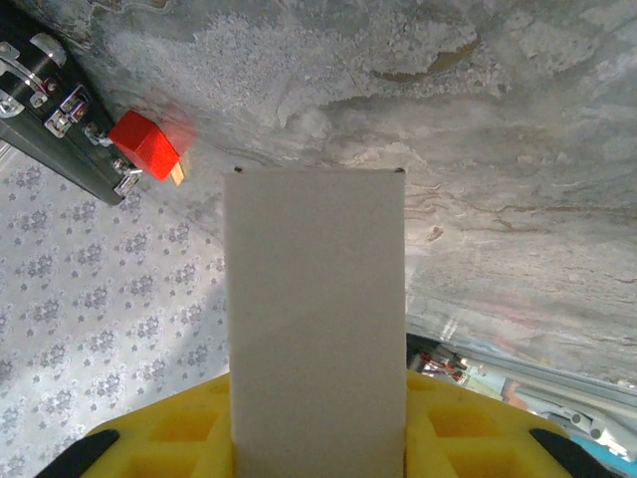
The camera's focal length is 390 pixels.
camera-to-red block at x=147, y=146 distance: 0.323 metres.
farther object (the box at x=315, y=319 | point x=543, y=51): Point x=543, y=51.
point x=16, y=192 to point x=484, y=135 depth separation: 0.611 metres.
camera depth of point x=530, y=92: 0.105 metres.
